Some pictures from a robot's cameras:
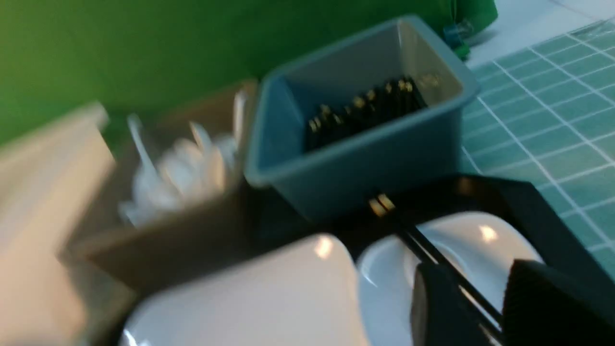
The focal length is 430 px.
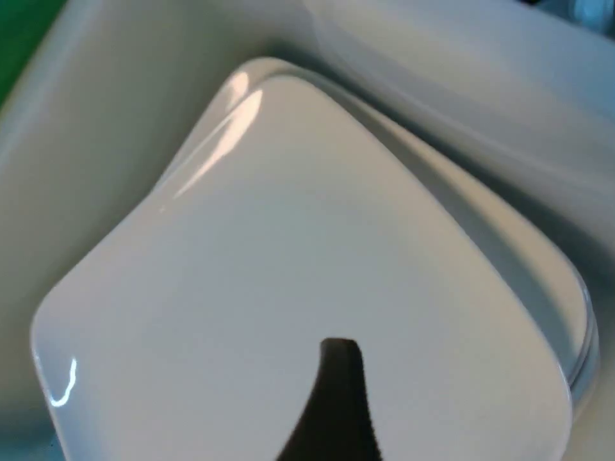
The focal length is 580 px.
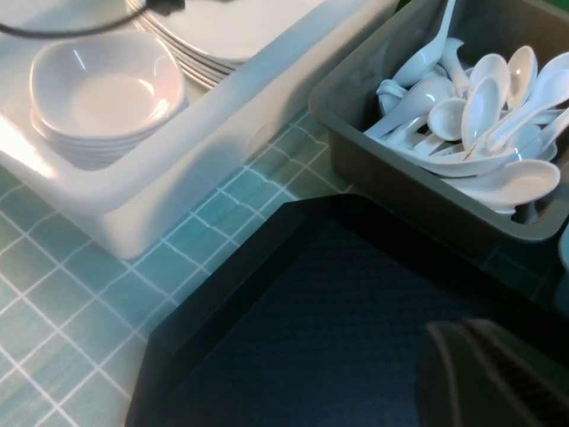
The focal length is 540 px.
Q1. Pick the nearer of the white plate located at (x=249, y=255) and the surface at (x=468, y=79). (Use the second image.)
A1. Looks like the surface at (x=468, y=79).

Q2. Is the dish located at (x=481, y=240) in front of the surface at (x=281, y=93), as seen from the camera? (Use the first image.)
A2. Yep

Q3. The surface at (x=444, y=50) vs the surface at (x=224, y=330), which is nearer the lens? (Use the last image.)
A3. It's the surface at (x=224, y=330).

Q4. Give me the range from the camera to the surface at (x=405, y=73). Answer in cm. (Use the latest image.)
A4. The surface at (x=405, y=73) sits about 57.7 cm away.

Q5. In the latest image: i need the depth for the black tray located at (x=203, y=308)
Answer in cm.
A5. 42.4 cm or so.

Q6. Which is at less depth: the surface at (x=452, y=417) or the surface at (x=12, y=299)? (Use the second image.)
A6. The surface at (x=452, y=417) is closest.

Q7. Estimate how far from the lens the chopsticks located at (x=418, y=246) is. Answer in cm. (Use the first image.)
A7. Depth: 33.1 cm.

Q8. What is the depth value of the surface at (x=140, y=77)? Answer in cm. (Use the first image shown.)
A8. About 67.0 cm.

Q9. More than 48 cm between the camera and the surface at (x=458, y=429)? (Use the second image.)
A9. Nope

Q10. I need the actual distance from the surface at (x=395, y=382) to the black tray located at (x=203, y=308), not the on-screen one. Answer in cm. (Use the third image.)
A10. Around 16.3 cm, point to point.

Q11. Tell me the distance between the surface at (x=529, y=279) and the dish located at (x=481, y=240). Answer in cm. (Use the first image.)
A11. Roughly 22.5 cm in a straight line.

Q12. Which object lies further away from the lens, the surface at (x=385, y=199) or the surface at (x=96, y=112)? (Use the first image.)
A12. Farther: the surface at (x=96, y=112)

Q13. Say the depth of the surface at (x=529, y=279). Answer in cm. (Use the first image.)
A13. About 10.6 cm.

